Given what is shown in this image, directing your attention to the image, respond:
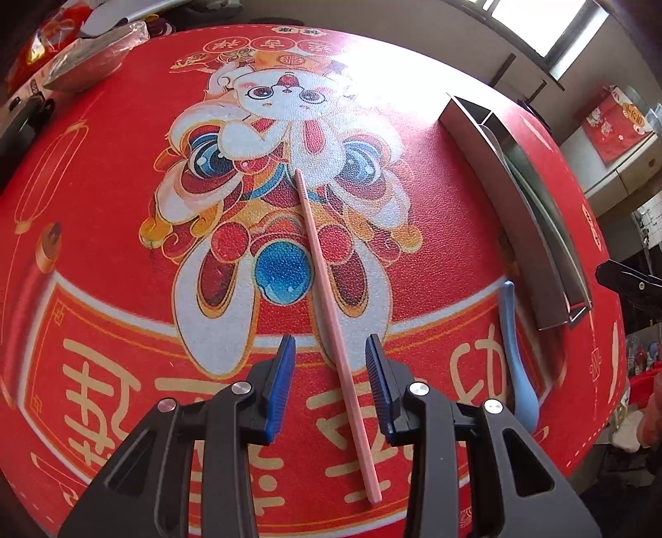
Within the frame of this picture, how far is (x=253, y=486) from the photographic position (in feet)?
0.327

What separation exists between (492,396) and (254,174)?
0.239 meters

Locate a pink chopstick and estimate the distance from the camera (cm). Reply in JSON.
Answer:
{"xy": [326, 298], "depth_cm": 14.6}

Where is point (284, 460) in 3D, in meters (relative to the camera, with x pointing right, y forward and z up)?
(-0.024, 0.110, -0.100)

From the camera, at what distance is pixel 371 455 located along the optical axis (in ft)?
0.392

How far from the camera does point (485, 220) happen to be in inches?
8.05

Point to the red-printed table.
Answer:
(103, 257)

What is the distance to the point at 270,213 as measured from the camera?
6.20 inches

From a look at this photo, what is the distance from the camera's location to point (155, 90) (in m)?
0.182

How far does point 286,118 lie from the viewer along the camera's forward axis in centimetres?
19.3

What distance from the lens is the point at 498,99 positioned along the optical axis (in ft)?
1.290

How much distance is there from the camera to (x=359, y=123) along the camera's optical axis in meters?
0.211

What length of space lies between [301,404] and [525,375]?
17.3 centimetres

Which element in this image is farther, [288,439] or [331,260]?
[331,260]

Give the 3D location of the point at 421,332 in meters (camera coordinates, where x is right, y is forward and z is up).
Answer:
(0.059, 0.152, -0.036)

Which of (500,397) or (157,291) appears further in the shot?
(500,397)

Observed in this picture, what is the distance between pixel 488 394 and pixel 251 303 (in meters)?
0.176

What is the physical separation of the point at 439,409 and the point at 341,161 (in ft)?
0.591

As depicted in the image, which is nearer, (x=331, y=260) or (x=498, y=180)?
(x=331, y=260)
